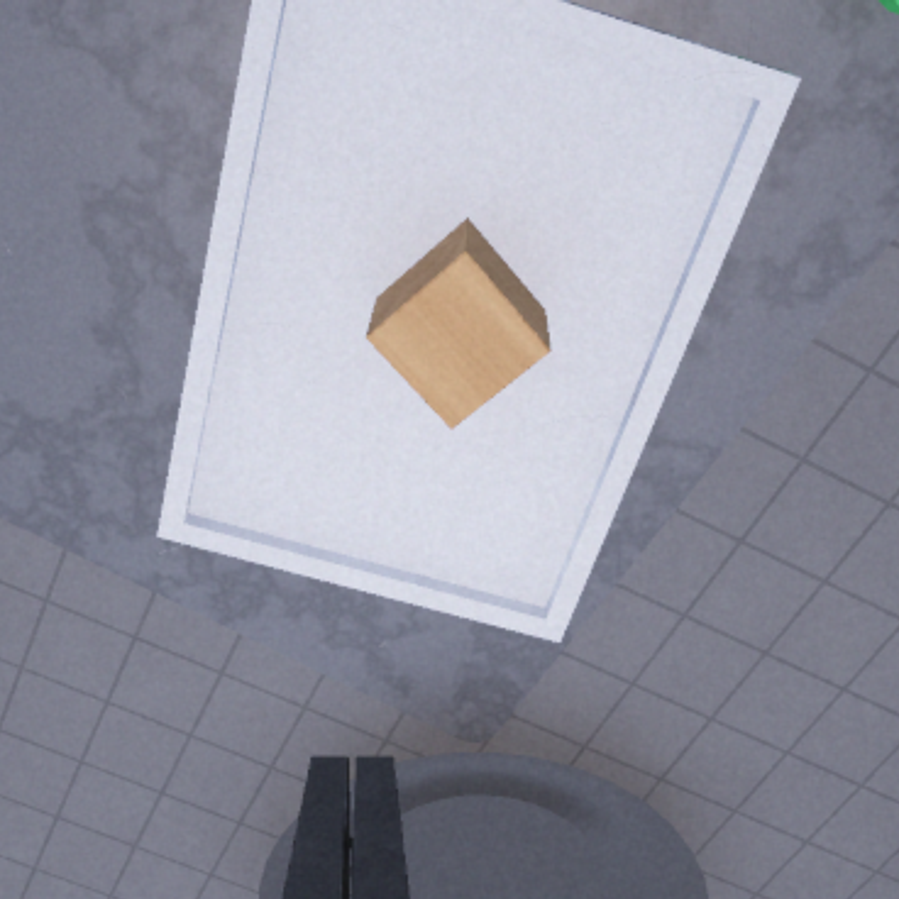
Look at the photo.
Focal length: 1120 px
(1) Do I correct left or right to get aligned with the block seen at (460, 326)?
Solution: Right.
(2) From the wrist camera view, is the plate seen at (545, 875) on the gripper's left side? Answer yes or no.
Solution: No.
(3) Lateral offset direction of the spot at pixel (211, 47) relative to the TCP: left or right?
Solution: Left.
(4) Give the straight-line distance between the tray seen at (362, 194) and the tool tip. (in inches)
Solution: 8.6 in.
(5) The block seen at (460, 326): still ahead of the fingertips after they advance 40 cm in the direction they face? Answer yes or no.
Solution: No.
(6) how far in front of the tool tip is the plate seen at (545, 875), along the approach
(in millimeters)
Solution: 214 mm.
